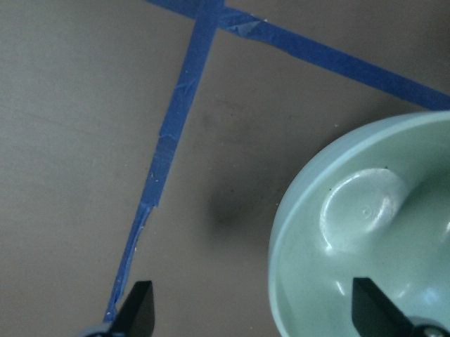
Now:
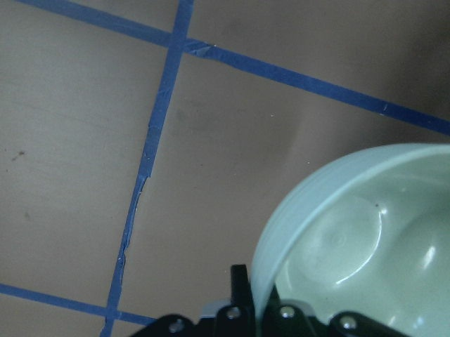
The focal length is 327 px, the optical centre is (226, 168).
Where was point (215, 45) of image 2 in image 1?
[266, 19]
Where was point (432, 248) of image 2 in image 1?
out of view
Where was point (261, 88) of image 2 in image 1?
[326, 87]
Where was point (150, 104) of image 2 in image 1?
[163, 103]
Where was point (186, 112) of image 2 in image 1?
[216, 117]
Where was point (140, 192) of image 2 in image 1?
[143, 226]
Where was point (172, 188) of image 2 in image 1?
[188, 222]
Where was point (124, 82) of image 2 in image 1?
[126, 69]
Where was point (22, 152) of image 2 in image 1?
out of view
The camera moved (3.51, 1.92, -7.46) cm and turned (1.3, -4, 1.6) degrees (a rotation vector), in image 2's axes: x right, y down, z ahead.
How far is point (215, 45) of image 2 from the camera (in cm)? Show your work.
Same point in image 1: (266, 19)
Lens distortion: small
Corrected for the turn = (266, 19) rotated by (-1.3, 4, -1.6) degrees = (285, 25)
Shift in x = 285 − 215 = 70 px
Pixels from centre = 285 − 226 = 59 px
Depth = (focal length × move right − pixels from centre × move ahead) / shift = (327 × 3.51 − 59 × (-7.46)) / 70 = (1147.77 − (-440.14)) / 70 = 1587.91 / 70 = 22.7 cm
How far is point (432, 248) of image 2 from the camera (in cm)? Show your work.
Same point in image 1: out of view, so can't triangulate
Depth ≈ 18.9 cm
